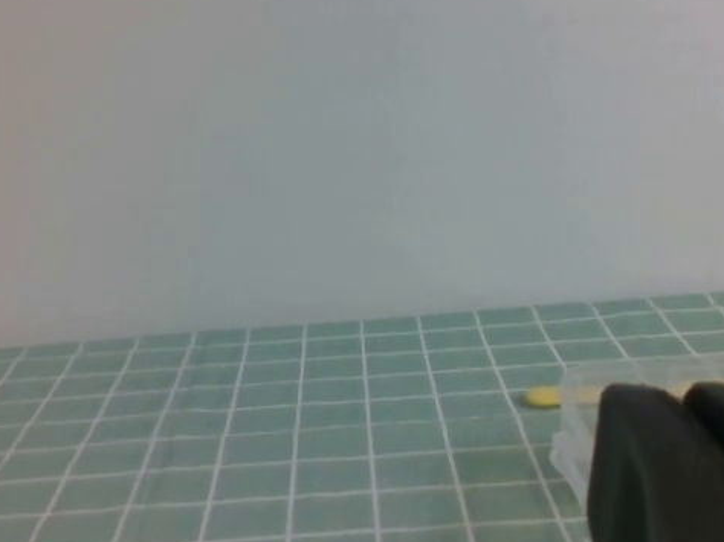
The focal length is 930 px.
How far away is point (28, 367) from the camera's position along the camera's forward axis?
771 mm

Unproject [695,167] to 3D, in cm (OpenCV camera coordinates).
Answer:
(26.1, -8.2, 74.3)

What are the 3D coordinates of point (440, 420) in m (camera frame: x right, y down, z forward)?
(0.051, 0.098, 0.611)

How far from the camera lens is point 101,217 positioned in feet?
2.494

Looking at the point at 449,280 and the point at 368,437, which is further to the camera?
the point at 449,280

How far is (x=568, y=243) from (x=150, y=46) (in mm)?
368

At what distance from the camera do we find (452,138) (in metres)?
0.732

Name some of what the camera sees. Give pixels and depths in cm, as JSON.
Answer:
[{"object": "egg box", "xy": [573, 408], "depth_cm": 48.3}]

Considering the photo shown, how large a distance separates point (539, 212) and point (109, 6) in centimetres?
37.2

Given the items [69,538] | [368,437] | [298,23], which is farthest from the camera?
[298,23]

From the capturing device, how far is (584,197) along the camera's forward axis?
752mm

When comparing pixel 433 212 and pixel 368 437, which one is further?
pixel 433 212

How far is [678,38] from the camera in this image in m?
0.703

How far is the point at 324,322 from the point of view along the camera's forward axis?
2.618ft

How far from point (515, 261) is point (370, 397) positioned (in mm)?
197

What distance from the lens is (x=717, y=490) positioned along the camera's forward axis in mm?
88

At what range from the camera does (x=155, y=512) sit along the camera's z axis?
0.539 m

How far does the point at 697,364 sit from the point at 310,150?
334 millimetres
